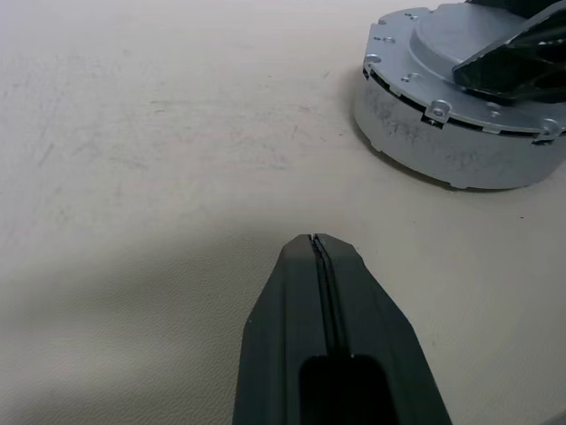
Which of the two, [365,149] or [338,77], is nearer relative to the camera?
[365,149]

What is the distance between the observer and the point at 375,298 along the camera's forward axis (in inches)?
2.72

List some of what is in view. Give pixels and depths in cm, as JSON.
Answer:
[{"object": "motor housing", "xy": [447, 146], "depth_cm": 12.6}]

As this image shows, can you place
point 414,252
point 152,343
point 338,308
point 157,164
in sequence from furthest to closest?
point 157,164 > point 414,252 > point 152,343 > point 338,308

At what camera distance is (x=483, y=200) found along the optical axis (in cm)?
13.5

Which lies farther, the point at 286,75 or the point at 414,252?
the point at 286,75

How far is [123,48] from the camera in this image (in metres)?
0.20

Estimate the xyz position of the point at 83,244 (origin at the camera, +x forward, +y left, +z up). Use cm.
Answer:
(11.2, 6.3, -1.0)

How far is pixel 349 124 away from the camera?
163 mm

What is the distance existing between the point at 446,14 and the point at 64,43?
0.657ft

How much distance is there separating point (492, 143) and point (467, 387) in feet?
0.25

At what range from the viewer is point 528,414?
0.09 metres

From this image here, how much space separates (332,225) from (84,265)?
0.260 ft

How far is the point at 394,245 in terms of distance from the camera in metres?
0.12

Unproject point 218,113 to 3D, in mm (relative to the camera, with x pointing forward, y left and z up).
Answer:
(164, 30, 45)

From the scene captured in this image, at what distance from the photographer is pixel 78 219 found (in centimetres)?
11.9

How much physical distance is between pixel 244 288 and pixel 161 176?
0.06 metres

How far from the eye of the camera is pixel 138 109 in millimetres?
163
